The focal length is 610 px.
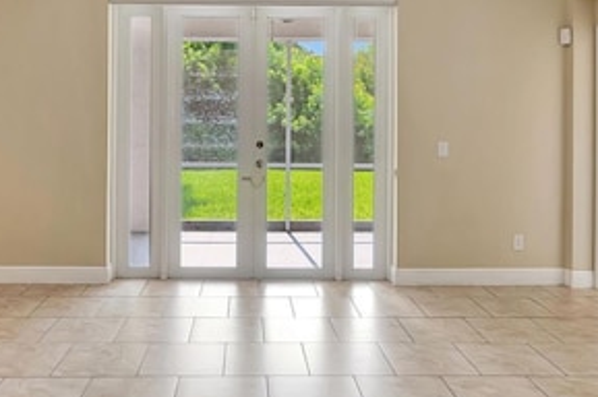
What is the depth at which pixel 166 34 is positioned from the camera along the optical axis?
497 centimetres

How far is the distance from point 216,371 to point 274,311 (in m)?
1.08

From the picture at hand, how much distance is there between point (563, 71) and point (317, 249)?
2.55 metres

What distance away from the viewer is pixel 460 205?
5.24m

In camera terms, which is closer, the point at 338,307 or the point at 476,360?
the point at 476,360

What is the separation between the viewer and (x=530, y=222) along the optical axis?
208 inches

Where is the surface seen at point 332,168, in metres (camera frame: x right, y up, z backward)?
(0.27, 0.28, -5.25)

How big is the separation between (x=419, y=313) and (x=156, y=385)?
2.06 m

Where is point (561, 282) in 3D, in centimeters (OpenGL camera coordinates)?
(215, -65, -536)

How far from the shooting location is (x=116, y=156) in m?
5.08

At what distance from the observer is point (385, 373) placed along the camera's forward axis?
11.6 feet

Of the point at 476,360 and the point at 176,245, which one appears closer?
the point at 476,360

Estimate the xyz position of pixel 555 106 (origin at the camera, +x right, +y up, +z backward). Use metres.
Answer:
(2.13, 0.80, -5.20)

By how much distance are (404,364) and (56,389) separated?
6.18 ft

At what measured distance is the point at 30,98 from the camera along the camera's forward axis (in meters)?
4.78

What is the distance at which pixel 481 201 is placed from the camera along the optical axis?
525 cm

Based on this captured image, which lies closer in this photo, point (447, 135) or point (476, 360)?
point (476, 360)

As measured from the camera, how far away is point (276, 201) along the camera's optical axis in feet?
17.3

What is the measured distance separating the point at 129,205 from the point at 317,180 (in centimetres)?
163

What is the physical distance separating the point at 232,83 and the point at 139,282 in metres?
1.85

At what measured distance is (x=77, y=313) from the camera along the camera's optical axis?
4.33 metres
